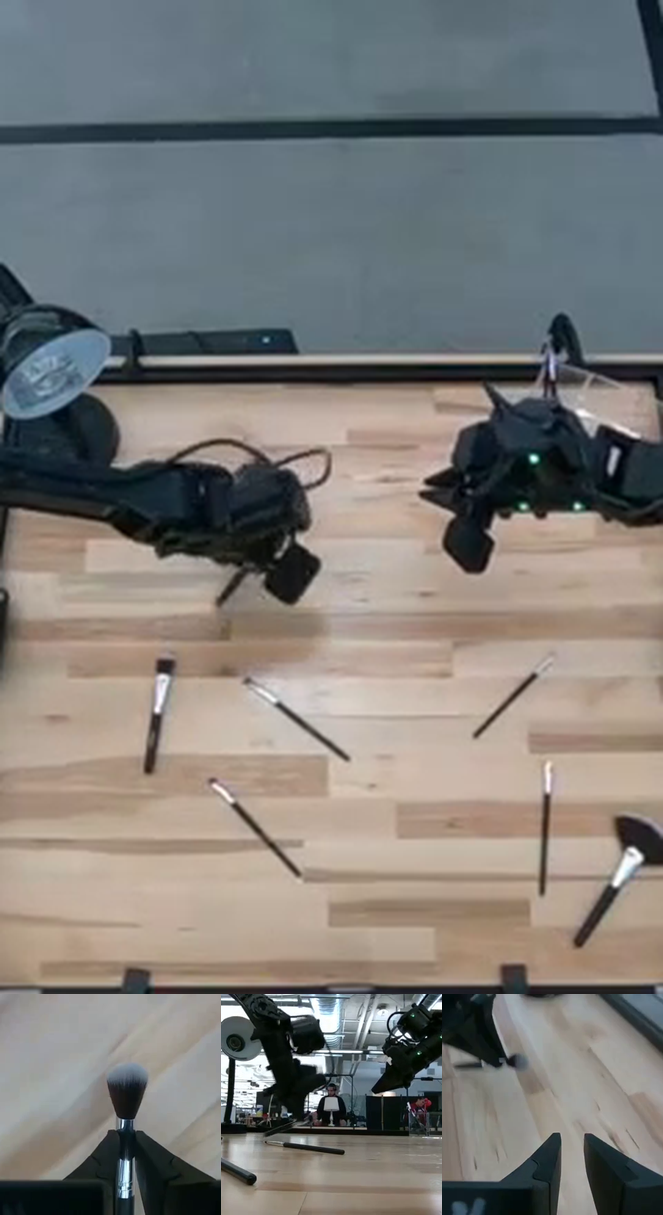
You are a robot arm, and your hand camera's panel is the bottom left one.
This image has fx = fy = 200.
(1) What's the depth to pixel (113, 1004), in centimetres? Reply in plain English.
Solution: Seen from the camera, pixel (113, 1004) lies at a depth of 17 centimetres.
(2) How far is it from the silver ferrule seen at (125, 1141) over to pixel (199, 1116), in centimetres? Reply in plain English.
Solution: Measured in 3D, the distance from the silver ferrule seen at (125, 1141) to pixel (199, 1116) is 8 centimetres.
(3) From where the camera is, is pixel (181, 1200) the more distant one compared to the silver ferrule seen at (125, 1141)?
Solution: nope
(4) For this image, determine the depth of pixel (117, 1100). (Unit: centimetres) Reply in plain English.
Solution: The camera is separated from pixel (117, 1100) by 10 centimetres.
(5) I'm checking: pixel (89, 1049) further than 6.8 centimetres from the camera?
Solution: yep
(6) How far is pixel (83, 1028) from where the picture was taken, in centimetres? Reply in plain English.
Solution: In camera coordinates, pixel (83, 1028) has a depth of 16 centimetres.
